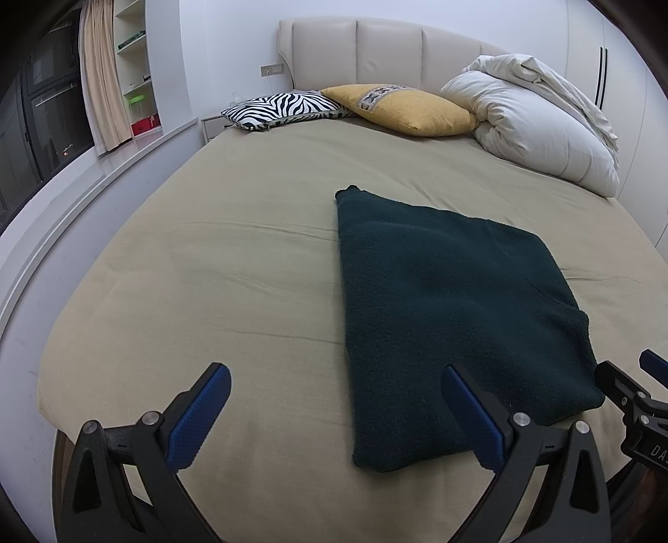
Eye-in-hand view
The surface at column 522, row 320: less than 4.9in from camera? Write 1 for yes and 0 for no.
0
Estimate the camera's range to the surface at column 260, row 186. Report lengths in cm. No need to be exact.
35cm
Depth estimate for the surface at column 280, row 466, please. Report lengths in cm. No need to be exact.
13cm
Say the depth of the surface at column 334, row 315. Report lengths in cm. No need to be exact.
20cm
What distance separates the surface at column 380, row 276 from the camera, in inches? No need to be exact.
8in
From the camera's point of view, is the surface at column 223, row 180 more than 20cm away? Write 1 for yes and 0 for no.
1
